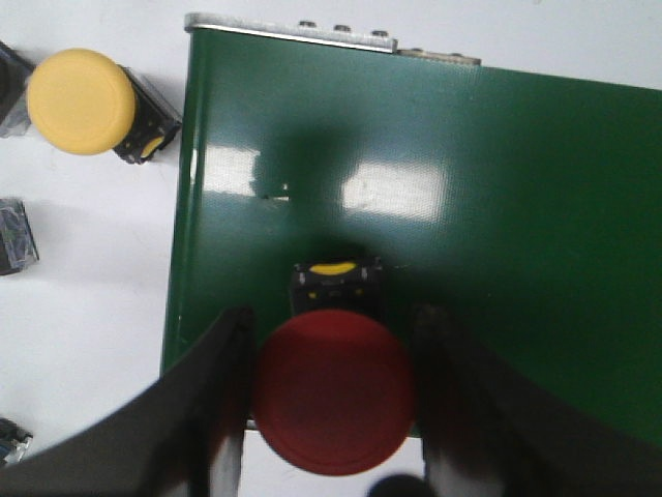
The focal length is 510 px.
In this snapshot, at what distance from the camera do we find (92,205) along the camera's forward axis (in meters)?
0.266

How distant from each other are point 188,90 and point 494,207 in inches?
5.03

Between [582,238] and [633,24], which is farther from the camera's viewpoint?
[633,24]

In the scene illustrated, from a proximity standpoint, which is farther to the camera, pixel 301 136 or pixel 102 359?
pixel 102 359

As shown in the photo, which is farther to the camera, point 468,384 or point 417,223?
point 417,223

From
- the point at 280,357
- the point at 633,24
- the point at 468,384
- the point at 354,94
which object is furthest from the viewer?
the point at 633,24

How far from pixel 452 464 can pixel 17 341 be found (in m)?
0.261

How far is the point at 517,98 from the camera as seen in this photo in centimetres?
19.6

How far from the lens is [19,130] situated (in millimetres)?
255

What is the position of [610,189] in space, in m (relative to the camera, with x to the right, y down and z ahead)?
(0.109, -0.014, 0.201)

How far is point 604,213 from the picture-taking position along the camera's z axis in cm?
20.2

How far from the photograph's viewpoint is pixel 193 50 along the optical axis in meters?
0.193

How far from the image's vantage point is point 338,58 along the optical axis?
0.192 metres

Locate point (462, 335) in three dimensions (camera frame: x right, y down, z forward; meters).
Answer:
(0.027, 0.023, 0.106)

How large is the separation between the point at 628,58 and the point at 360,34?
0.524 feet

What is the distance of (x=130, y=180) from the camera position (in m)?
0.264

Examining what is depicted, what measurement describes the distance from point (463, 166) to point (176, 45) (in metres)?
0.156

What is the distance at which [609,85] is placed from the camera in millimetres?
196

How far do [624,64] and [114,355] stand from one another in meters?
0.308

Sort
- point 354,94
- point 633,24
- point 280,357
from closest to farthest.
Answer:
point 280,357, point 354,94, point 633,24

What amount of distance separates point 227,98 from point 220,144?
0.017 meters

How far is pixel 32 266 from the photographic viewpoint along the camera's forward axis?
269 mm

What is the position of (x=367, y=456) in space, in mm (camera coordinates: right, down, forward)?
(8, 52, 115)
